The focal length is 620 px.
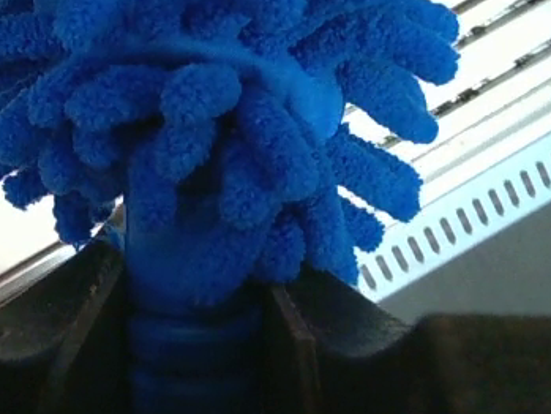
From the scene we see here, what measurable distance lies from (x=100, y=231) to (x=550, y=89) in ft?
1.072

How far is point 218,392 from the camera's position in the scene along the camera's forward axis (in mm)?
112

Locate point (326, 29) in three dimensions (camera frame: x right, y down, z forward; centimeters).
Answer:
(0.9, -3.1, 10.9)

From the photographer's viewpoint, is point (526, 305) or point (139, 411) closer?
point (139, 411)

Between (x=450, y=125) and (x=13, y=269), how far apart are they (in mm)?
262

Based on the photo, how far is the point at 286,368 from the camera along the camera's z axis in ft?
0.269

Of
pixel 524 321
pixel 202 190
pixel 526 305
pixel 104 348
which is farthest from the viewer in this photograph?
pixel 526 305

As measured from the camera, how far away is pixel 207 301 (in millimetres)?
107

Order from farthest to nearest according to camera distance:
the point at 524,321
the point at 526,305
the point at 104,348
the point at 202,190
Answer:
1. the point at 526,305
2. the point at 202,190
3. the point at 104,348
4. the point at 524,321

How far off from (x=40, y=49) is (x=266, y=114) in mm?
42

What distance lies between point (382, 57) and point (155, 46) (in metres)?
0.041

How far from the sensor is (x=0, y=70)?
0.368ft

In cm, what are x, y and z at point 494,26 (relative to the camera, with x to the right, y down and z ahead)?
(12.4, -10.3, 35.8)

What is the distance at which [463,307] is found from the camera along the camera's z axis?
0.405m

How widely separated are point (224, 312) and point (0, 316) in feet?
0.136

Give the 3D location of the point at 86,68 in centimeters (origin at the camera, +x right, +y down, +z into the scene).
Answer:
(-3.3, -2.4, 10.2)

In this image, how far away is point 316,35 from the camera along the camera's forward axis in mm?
109

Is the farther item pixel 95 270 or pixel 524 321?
pixel 95 270

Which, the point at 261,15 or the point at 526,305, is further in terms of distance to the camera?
the point at 526,305

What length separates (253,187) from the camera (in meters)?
0.101

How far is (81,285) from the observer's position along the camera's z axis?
9.4cm

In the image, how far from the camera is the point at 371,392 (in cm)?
5.0

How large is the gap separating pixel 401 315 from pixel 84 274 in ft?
1.057
